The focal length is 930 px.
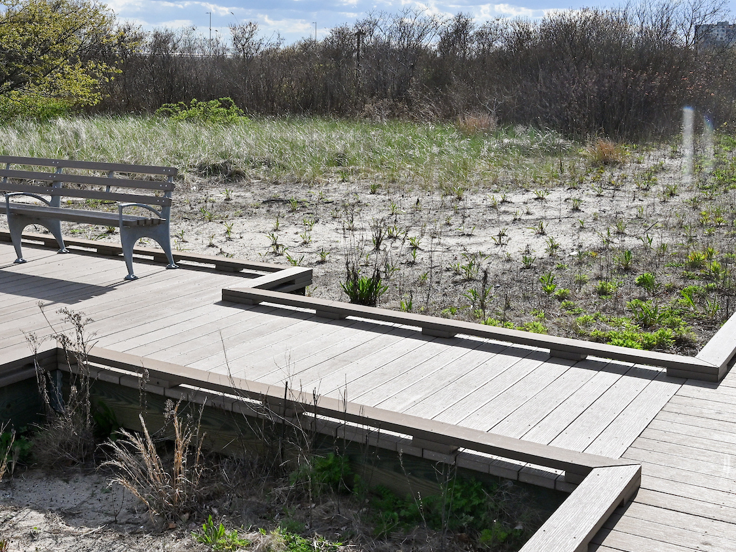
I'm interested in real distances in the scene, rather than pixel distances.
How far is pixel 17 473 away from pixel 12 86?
16.7m

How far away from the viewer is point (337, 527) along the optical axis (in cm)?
381

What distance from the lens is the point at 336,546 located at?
3.64 metres

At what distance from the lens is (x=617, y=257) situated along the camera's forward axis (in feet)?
30.3

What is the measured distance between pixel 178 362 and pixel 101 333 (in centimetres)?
68

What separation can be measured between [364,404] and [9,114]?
16335 millimetres

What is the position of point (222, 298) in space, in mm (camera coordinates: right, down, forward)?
(-935, 150, 5980)

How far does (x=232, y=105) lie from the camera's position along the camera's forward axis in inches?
917

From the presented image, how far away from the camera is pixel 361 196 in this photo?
1268 cm

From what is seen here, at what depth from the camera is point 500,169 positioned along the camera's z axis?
15.4 meters

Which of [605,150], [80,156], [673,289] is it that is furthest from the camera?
[605,150]

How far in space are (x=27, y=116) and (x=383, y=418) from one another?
16880 millimetres

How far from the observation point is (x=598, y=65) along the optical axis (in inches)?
972

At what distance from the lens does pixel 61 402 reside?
4.65 meters

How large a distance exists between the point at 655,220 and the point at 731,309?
414cm

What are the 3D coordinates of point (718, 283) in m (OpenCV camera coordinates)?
(2.80, 0.03, 8.25)

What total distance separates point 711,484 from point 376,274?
3476 millimetres

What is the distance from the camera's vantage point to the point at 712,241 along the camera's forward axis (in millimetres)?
10214

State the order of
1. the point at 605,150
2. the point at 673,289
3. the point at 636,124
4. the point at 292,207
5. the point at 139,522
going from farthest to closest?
1. the point at 636,124
2. the point at 605,150
3. the point at 292,207
4. the point at 673,289
5. the point at 139,522

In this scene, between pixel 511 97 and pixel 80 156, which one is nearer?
pixel 80 156

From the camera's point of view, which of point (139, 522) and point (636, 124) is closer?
point (139, 522)

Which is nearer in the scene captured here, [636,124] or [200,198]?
[200,198]

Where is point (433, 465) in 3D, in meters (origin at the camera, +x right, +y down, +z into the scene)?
(0.24, 0.74, 3.86)
